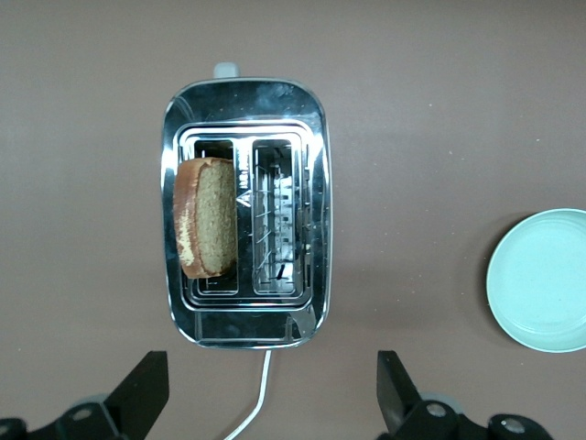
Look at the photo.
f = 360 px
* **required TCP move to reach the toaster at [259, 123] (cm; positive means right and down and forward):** (-2, -14, +16)
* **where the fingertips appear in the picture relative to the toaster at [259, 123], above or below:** below
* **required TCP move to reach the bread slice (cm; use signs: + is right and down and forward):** (-7, -8, +14)
